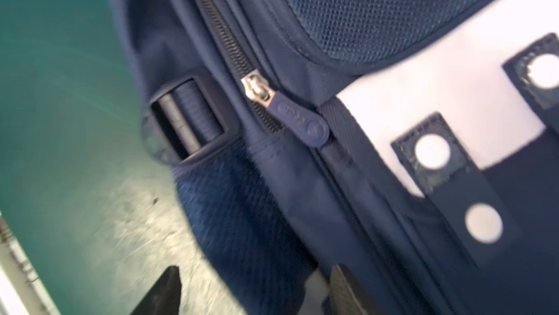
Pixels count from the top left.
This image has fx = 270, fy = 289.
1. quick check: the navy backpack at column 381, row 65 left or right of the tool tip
Should be right.
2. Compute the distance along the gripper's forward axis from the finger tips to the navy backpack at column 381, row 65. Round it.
Still 6 cm.
